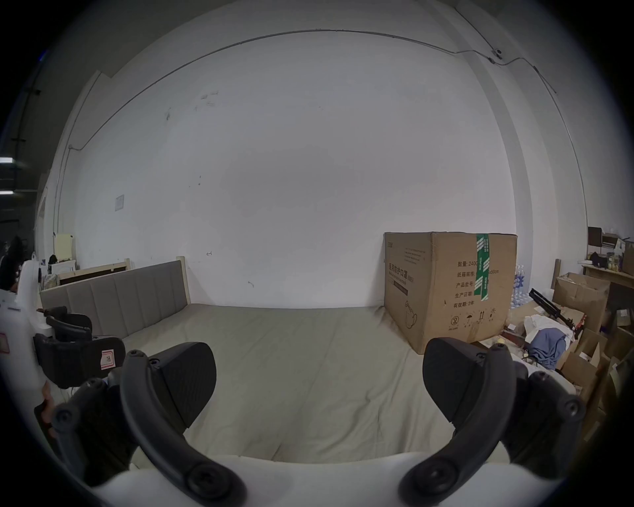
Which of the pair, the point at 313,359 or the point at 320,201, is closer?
the point at 313,359

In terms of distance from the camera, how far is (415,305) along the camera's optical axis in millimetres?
720

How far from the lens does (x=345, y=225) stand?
1203 mm

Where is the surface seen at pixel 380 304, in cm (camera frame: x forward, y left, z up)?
(123.1, -44.1, -35.0)

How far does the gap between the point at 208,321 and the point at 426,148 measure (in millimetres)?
1900

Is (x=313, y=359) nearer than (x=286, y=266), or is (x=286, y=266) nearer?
(x=313, y=359)

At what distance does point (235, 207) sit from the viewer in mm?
1232

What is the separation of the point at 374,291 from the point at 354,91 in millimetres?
1535

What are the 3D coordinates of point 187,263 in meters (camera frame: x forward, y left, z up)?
(1.290, 1.041, -0.079)

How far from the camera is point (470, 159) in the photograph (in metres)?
1.06

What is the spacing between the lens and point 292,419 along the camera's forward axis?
14.78 inches

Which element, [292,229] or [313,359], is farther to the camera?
[292,229]

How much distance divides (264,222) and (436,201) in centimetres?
121.7

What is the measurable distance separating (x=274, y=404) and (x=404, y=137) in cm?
164.2

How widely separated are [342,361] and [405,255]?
21.96 inches

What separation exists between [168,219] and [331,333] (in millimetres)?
1548

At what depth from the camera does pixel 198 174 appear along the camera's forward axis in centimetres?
122.4

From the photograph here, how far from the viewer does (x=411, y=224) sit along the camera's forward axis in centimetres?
116.6

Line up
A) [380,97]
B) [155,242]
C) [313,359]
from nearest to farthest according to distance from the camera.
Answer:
[313,359], [380,97], [155,242]

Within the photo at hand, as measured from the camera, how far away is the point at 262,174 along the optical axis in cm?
120.3

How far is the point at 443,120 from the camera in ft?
3.44

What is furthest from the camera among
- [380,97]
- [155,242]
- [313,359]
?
[155,242]

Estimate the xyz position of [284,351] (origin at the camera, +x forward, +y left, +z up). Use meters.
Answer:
(0.723, 0.136, -0.416)
